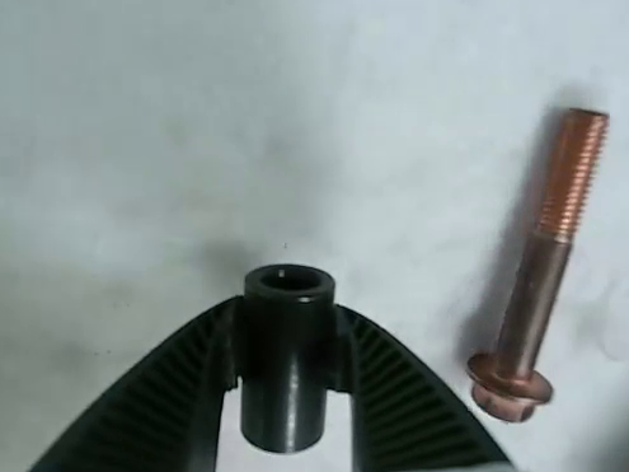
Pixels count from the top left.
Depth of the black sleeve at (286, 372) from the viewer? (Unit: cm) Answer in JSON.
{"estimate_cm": 12.0}
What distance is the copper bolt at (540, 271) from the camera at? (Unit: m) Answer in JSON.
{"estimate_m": 0.128}
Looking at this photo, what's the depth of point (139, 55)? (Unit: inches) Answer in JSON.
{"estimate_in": 5.0}
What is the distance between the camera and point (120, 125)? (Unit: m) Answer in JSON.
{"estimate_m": 0.130}
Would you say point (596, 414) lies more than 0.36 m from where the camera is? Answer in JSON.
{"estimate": false}
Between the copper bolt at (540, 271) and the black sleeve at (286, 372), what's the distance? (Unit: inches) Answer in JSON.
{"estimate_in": 2.4}
